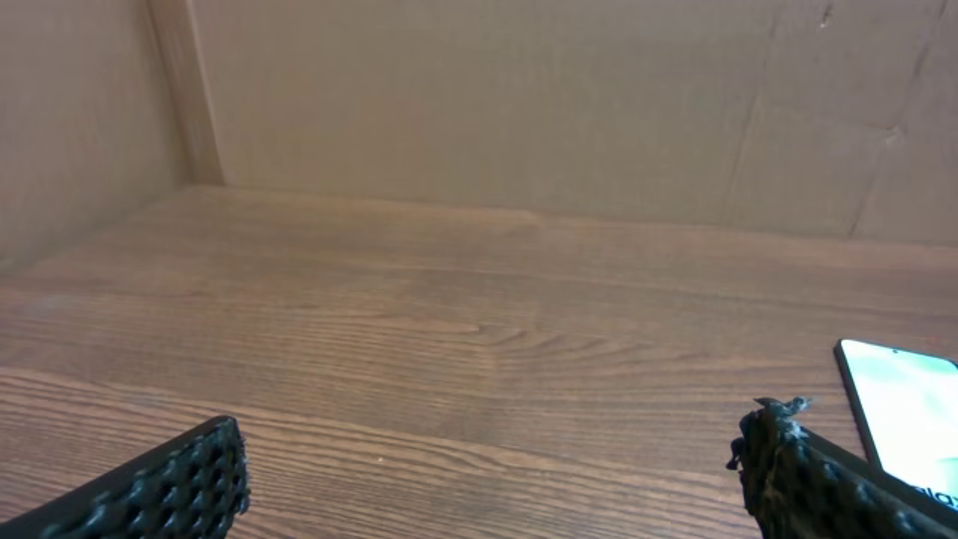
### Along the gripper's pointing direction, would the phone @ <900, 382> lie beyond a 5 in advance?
yes

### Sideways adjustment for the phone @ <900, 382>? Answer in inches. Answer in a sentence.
The horizontal offset in the image from the tool tip to the phone @ <900, 382> is 11.6 in right.

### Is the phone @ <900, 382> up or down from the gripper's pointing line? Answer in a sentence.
In the gripper's own frame, the vertical direction toward the phone @ <900, 382> is down.

